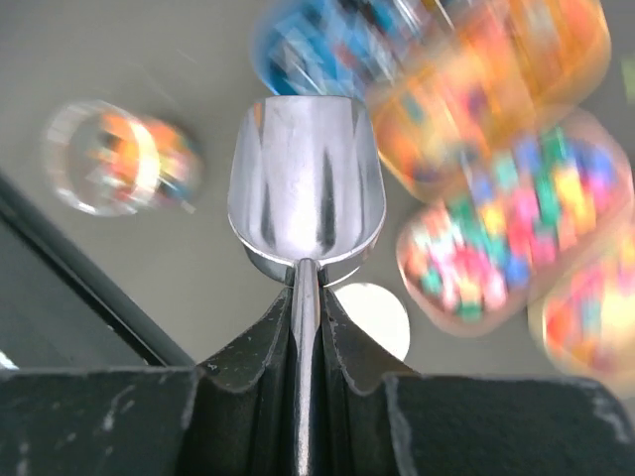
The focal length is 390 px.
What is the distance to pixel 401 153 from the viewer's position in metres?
0.342

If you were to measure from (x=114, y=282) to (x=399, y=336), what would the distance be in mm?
299

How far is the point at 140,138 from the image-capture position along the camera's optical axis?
1.051ft

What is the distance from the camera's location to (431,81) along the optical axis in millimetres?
328

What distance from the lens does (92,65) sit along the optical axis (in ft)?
1.243

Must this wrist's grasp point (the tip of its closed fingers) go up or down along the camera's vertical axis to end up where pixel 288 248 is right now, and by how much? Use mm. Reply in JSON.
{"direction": "up", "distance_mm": 18}

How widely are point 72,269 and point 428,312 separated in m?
0.374

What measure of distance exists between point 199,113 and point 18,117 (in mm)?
196

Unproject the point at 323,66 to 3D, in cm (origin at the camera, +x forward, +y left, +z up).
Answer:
(34.3, -0.6, 15.5)

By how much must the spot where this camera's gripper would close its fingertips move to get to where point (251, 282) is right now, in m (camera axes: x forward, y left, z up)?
(0.242, 0.062, -0.021)

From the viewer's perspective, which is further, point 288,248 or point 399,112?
point 399,112

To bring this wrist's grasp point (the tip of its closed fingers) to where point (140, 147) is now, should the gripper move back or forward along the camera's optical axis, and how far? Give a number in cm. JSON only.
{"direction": "forward", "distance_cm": 17.1}

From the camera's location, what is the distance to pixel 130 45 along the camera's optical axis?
37.1 centimetres

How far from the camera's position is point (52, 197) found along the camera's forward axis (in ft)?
1.324

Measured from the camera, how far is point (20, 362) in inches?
16.78

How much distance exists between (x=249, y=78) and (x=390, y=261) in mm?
217

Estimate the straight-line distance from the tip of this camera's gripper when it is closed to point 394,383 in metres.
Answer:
0.115

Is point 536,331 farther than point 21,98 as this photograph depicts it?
No

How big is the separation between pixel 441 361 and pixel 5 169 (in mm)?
491

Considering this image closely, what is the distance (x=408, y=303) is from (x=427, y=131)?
0.161 meters

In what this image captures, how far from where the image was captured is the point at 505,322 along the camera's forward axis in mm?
367

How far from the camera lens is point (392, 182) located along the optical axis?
1.185ft

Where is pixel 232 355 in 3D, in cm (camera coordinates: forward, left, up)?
(8.4, 1.8, -2.5)

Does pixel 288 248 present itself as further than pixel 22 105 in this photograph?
No

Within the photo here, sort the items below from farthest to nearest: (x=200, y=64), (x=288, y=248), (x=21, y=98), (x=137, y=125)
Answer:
(x=21, y=98), (x=200, y=64), (x=137, y=125), (x=288, y=248)

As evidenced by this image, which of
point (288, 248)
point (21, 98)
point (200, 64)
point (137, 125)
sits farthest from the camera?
point (21, 98)

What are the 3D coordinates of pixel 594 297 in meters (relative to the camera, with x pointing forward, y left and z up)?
(0.343, -0.248, -0.051)
